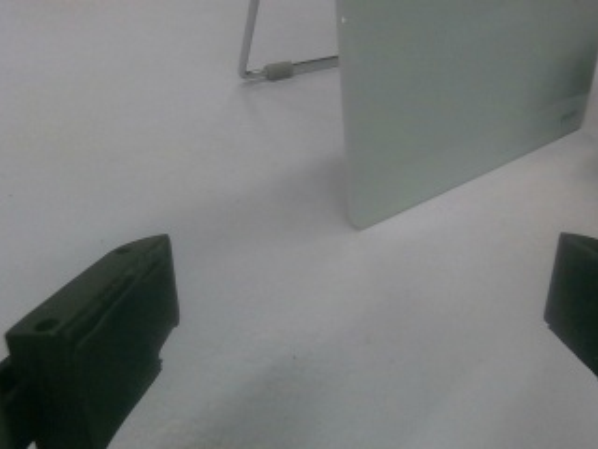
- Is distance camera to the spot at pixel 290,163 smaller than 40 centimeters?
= Yes.
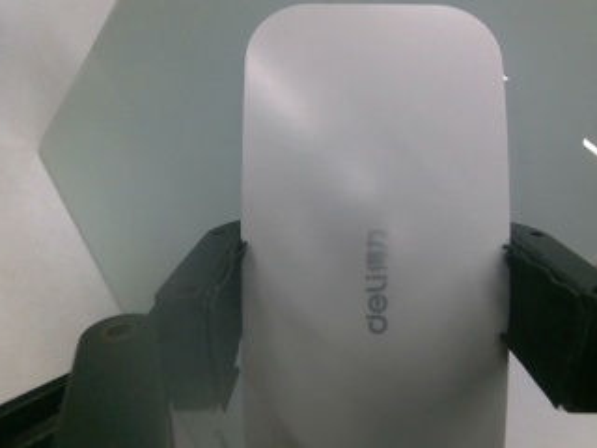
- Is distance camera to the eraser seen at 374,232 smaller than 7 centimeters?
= No.
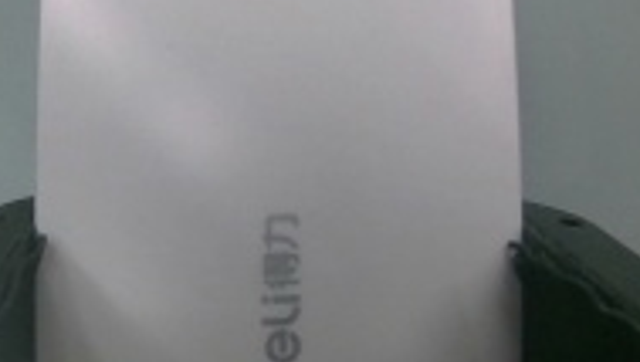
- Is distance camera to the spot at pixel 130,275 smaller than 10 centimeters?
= Yes.
